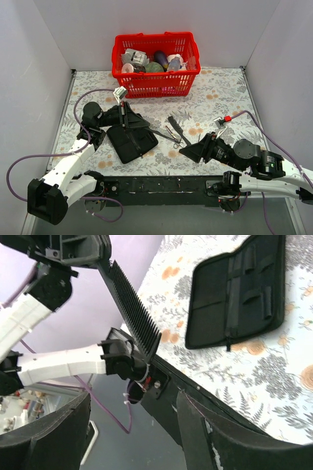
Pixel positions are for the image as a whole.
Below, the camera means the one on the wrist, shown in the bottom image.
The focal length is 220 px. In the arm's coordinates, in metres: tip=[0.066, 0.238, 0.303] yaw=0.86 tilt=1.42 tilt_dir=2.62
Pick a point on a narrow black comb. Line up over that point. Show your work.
Narrow black comb: at (132, 310)
Going straight down, the gripper lands at: (293, 438)
Error right in the picture: about 0.008 m, ignoring height (the point only appears left of the landing spot because of the viewpoint)
Error up in the picture: about 0.069 m
Picture right, in the arm's axes = (cos(yaw), sin(yaw)) = (cos(0.86), sin(0.86)) = (0.652, 0.758)
Picture up, in the arm's axes = (-sin(yaw), cos(yaw)) = (-0.758, 0.652)
Move = error right * picture right + error up * picture up = 0.008 * (0.652, 0.758) + 0.069 * (-0.758, 0.652) = (-0.047, 0.051) m
Target = tip + move = (0.066, 0.238) + (-0.047, 0.051) = (0.019, 0.289) m
Length of the move = sqrt((-0.047)^2 + 0.051^2) = 0.069 m
Lined up before the move (within 0.02 m)? 0.069 >= 0.02, so no
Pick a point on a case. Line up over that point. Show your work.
Case: at (241, 296)
Going straight down, the gripper lands at: (293, 438)
Error right in the picture: about -0.011 m
Error up in the picture: about 0.270 m
Picture right, in the arm's axes = (cos(yaw), sin(yaw)) = (cos(0.86), sin(0.86)) = (0.652, 0.758)
Picture up, in the arm's axes = (-sin(yaw), cos(yaw)) = (-0.758, 0.652)
Move = error right * picture right + error up * picture up = -0.011 * (0.652, 0.758) + 0.270 * (-0.758, 0.652) = (-0.212, 0.168) m
Target = tip + move = (0.066, 0.238) + (-0.212, 0.168) = (-0.146, 0.406) m
Length of the move = sqrt((-0.212)^2 + 0.168^2) = 0.270 m
Lined up before the move (within 0.02 m)? 0.270 >= 0.02, so no
